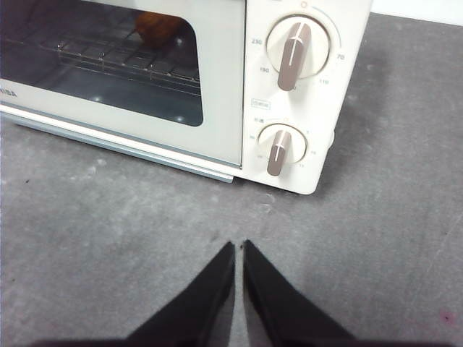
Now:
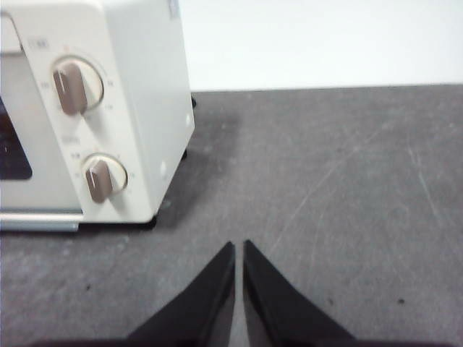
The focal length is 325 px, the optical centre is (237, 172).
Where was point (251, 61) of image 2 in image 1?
out of view
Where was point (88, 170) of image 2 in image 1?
[276, 144]
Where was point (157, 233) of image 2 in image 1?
[303, 200]
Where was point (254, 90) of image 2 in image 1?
[405, 17]
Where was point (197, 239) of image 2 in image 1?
[348, 220]
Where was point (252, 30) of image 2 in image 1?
out of view
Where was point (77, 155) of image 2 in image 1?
[261, 119]
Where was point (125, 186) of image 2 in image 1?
[300, 160]
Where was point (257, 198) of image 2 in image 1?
[414, 182]
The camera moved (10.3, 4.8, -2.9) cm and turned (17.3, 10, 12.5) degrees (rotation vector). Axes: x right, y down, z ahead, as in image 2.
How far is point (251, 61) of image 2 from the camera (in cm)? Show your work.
Match in image 1: out of view, so can't triangulate
Depth by eye ≈ 66.5 cm
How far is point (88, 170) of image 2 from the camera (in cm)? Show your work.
Match in image 1: (276, 144)
Lens distortion: small
With the camera's turn undone = (276, 144) rotated by (-17.3, -10, -12.5) degrees = (223, 241)
Parallax in x = 223 - 88 = 135 px
Pixels from centre = 223 - 237 = -14 px
Depth = (focal length · move right - pixels from centre · move ahead) / parallax = (325 · 10.3 - (-14) · (-2.9)) / 135 = (3347.5 - 40.6) / 135 = 3306.9 / 135 = 24.5 cm
